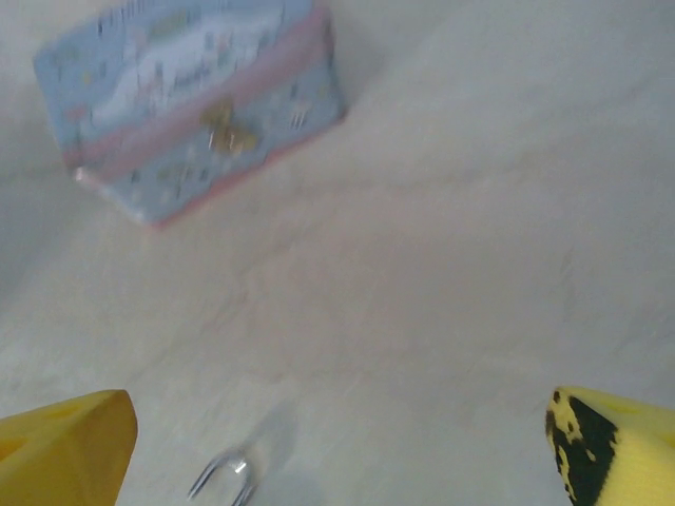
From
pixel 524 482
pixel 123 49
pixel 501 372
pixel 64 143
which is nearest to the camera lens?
pixel 524 482

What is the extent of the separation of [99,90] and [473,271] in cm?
24.8

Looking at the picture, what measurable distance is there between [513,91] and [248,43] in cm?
18.0

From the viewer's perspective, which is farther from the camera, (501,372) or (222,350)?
(222,350)

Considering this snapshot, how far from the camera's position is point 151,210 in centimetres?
27.6

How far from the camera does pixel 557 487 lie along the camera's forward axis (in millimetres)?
190

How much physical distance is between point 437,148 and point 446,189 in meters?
0.033

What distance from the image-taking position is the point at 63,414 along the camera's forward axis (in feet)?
0.257

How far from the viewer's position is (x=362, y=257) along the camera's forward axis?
0.839 ft

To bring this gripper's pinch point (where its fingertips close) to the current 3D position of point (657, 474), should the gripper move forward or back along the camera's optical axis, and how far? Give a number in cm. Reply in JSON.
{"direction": "back", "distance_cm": 3.0}

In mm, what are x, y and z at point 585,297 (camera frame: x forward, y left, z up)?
(221, -136, -23)

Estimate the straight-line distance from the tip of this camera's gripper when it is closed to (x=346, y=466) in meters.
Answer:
0.138

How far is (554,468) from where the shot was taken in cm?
19.3

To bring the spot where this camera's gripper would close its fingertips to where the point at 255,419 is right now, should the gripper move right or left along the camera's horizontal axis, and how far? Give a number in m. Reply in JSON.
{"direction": "left", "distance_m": 0.044}

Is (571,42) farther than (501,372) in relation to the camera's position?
Yes

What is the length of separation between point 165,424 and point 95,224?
0.162m

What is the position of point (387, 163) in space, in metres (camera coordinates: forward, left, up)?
(0.280, -0.037, 0.061)

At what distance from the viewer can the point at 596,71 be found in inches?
11.00

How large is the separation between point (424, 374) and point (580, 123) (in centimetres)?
19.1

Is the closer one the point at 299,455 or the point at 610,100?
the point at 299,455

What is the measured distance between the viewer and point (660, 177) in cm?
24.1

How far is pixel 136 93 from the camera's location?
242mm

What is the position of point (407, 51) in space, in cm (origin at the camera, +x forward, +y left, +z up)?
(32.0, -5.8, 15.8)

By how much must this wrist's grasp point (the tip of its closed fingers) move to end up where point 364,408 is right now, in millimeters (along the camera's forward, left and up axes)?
(127, -15, -47)

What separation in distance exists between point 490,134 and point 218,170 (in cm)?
18.3

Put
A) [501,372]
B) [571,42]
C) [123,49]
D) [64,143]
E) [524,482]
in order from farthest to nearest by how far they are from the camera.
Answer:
[571,42] > [123,49] > [64,143] > [501,372] > [524,482]

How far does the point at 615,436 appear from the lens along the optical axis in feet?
0.234
